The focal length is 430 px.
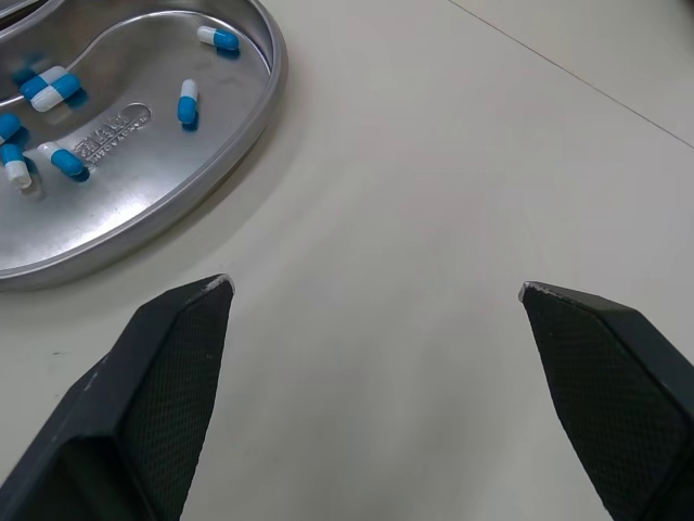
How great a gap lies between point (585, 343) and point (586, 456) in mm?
21

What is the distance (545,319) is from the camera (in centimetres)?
9.1

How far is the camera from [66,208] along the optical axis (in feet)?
0.55

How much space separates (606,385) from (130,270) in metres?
0.15

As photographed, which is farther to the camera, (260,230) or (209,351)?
(260,230)

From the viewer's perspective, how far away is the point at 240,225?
171mm

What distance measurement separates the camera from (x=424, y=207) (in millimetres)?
182

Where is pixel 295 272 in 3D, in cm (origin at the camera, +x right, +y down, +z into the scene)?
(-2.0, 0.4, 16.4)

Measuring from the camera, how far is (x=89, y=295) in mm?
154

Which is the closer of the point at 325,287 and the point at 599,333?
the point at 599,333

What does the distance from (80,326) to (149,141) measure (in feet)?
0.27

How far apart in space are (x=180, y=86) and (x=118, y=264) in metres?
0.09

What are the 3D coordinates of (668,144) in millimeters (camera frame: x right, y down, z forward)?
(165, -61, 213)

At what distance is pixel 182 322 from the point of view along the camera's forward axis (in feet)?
0.23

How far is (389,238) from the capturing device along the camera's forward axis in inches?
6.86

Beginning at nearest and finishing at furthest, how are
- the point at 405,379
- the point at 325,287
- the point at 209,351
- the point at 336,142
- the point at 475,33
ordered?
the point at 209,351 → the point at 405,379 → the point at 325,287 → the point at 336,142 → the point at 475,33

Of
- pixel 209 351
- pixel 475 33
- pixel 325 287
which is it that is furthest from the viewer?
pixel 475 33

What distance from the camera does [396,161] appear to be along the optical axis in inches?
7.49

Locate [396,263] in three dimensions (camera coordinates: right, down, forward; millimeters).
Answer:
(20, 0, 169)

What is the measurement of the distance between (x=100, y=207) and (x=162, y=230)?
33 millimetres

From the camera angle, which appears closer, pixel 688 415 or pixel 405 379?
pixel 688 415

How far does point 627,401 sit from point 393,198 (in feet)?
0.42

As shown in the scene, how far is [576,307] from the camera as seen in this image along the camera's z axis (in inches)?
3.10
